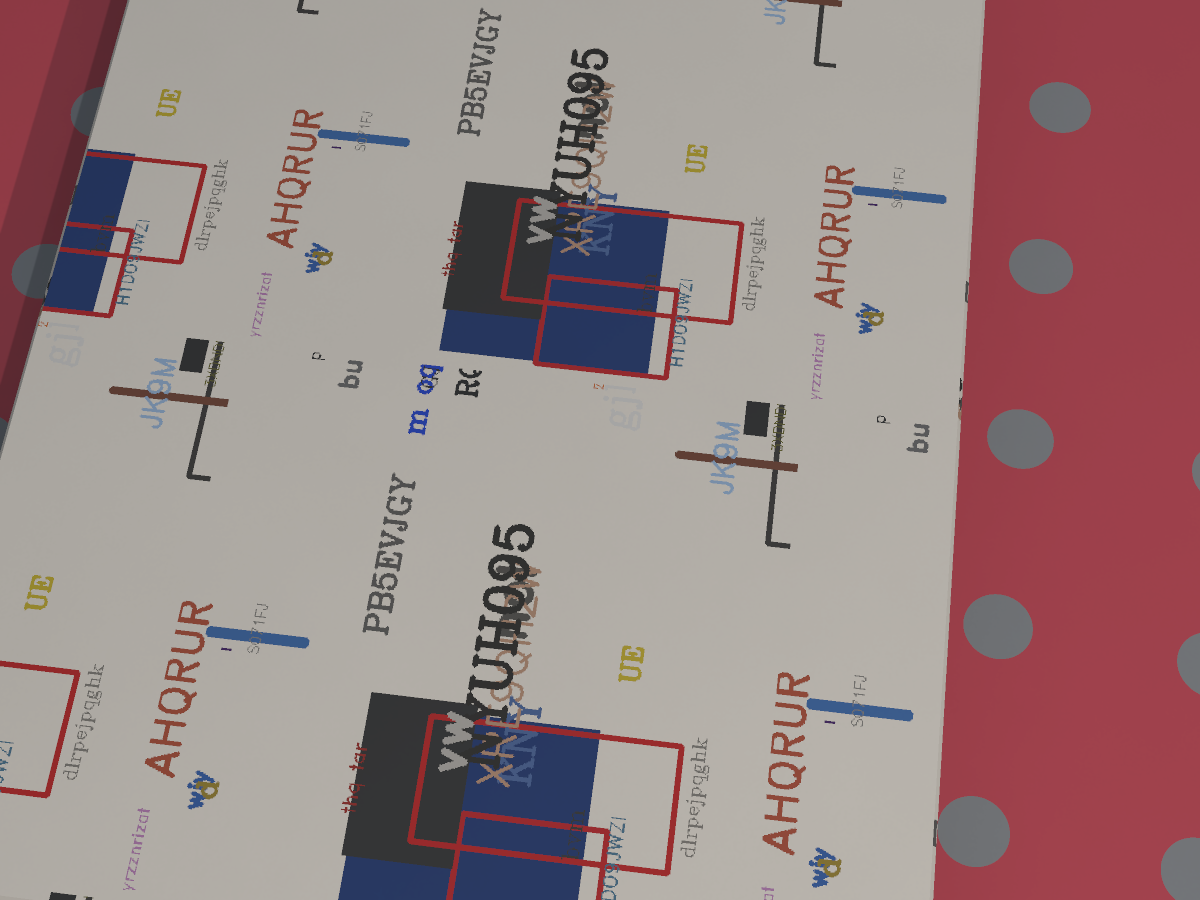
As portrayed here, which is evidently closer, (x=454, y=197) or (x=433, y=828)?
(x=433, y=828)

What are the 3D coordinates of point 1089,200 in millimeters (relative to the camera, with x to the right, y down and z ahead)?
(129, -66, 543)

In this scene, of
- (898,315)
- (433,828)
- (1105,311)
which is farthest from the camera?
(1105,311)

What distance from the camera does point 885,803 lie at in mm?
413

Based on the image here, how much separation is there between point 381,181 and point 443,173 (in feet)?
0.047

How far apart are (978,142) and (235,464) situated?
8.87 inches

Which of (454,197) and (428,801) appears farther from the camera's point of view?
(454,197)

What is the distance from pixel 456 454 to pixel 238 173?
8.9 cm

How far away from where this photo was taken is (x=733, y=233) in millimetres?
471

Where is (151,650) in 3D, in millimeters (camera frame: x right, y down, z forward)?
(-93, 42, 427)

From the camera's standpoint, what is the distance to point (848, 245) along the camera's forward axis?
1.540 ft

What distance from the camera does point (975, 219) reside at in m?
0.541

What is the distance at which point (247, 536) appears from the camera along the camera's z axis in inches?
17.26

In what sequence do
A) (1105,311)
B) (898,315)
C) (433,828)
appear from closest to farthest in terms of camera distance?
(433,828) → (898,315) → (1105,311)

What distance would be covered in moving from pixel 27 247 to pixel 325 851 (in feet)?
0.681

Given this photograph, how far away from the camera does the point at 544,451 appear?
44.7cm

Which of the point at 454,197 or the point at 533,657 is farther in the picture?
the point at 454,197

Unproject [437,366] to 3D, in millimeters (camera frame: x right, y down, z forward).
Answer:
(-36, -18, 456)

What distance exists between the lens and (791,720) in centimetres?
42.0

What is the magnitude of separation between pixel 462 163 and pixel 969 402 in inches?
5.56

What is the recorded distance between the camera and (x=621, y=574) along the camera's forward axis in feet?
1.425

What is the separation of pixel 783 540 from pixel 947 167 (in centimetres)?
10.3

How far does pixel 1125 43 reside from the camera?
1.854 feet
